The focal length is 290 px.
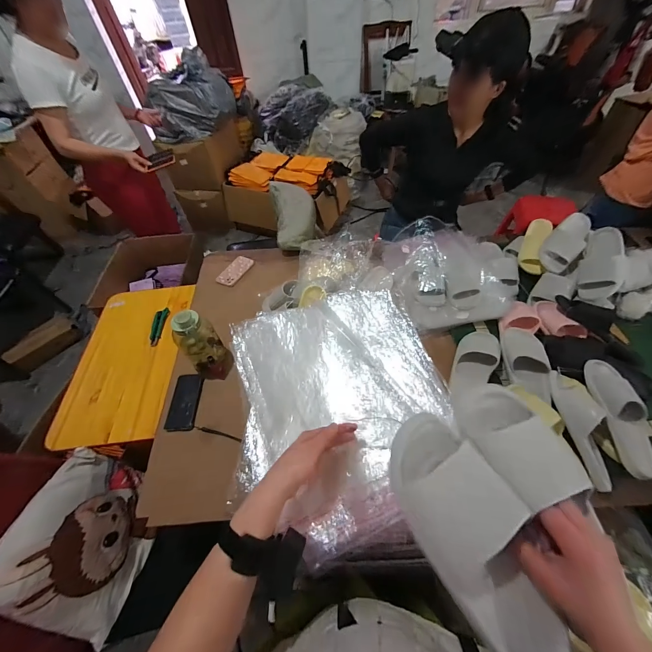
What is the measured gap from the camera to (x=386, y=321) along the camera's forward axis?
0.643m

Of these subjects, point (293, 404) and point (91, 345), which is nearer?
point (293, 404)

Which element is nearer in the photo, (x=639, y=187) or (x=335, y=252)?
(x=335, y=252)

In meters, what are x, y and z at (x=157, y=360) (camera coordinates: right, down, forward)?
(-0.568, 0.117, 0.981)

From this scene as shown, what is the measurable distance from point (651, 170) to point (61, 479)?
2.388m

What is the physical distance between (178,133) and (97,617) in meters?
2.548

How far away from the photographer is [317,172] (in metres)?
2.442

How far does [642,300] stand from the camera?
1.010 meters

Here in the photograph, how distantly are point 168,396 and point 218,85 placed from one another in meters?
2.275

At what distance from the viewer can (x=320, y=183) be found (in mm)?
2228

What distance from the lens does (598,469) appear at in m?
0.683

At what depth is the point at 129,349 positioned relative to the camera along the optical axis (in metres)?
1.008

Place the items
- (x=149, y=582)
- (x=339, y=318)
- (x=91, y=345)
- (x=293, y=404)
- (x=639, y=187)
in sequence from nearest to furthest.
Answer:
(x=293, y=404) → (x=339, y=318) → (x=149, y=582) → (x=91, y=345) → (x=639, y=187)

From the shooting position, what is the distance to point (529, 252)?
1.089 meters

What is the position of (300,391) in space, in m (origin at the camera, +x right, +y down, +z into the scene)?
(-0.051, 0.127, 0.567)

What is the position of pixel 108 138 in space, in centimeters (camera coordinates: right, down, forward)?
(-105.6, -91.1, 141.7)

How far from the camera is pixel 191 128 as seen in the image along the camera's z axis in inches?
81.77

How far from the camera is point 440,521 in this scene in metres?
0.334

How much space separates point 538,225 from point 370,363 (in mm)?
1066

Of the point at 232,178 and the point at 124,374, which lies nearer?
the point at 124,374

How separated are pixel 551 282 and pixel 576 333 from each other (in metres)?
0.191

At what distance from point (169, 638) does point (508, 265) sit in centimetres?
127.5

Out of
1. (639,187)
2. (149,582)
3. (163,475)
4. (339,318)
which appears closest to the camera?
(339,318)
